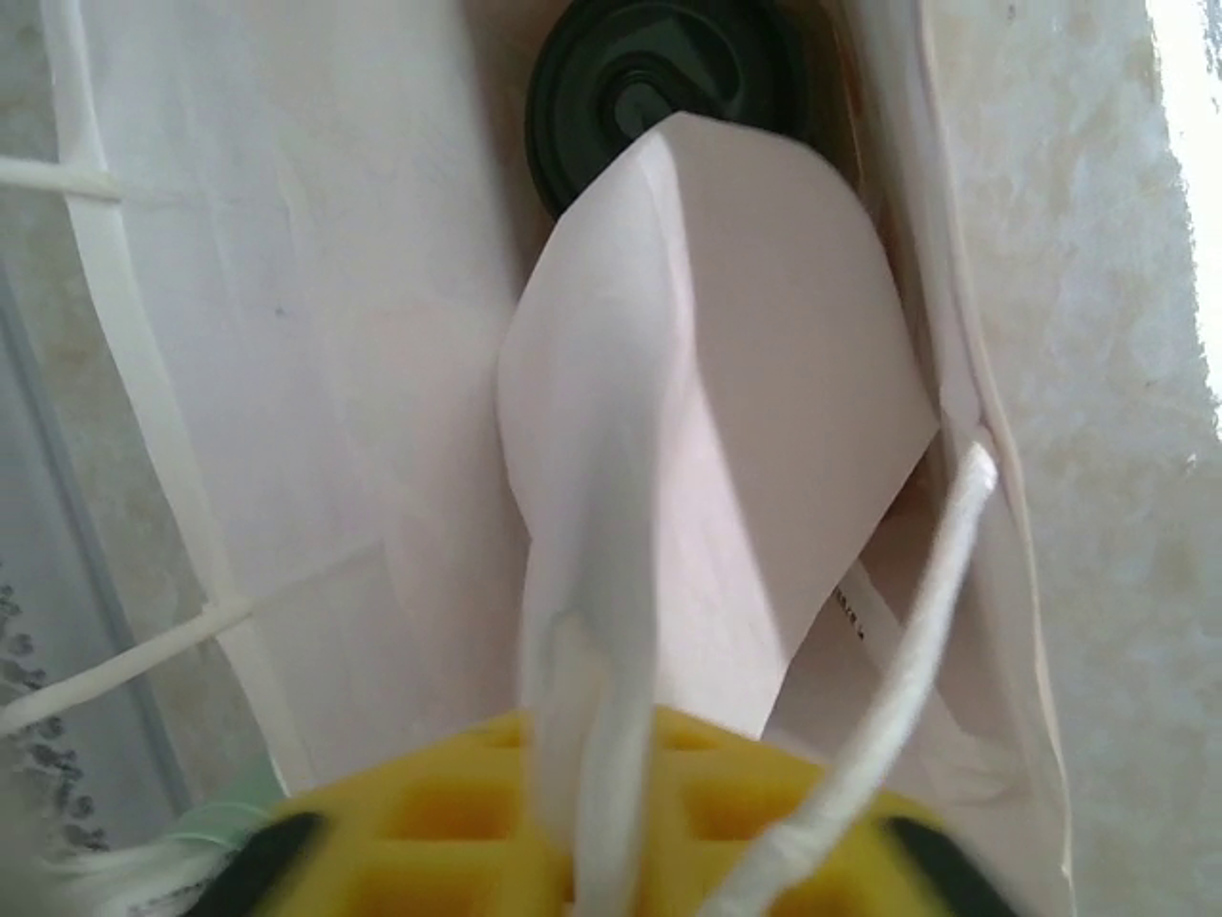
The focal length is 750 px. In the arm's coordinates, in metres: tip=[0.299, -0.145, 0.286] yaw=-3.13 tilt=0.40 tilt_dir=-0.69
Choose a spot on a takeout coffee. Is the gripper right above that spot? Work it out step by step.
Takeout coffee: at (659, 85)
Going straight down, the gripper lands at: (787, 429)
Error right in the image: about -0.031 m
Error up in the image: about 0.116 m
Image right, in the arm's axes = (cos(yaw), sin(yaw)) = (cos(-3.13), sin(-3.13)) = (-1.000, -0.012)
Image up, in the arm's axes = (-sin(yaw), cos(yaw)) = (0.012, -1.000)
Move = error right * image right + error up * image up = -0.031 * (-1.000, -0.012) + 0.116 * (0.012, -1.000) = (0.032, -0.116) m
Goal = tip + move = (0.299, -0.145) + (0.032, -0.116) = (0.331, -0.261) m
Length of the move = sqrt(0.032^2 + (-0.116)^2) = 0.120 m
Lined up (within 0.02 m)? 0.120 >= 0.02, so no
